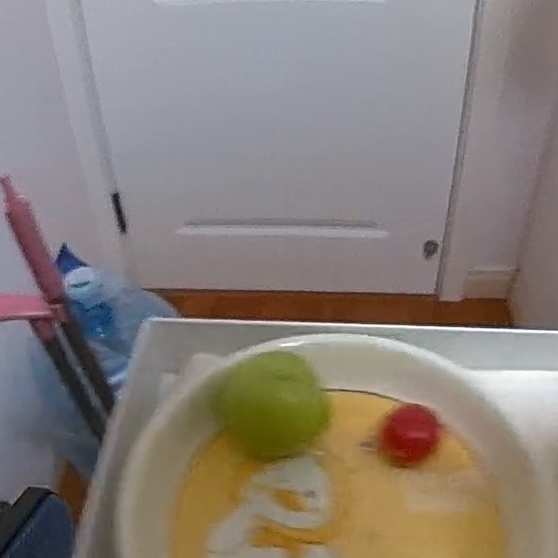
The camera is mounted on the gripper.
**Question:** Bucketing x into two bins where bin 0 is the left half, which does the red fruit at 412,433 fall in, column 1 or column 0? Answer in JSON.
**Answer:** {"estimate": "column 1"}

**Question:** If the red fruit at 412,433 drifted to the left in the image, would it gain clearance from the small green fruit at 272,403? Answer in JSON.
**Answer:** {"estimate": "no"}

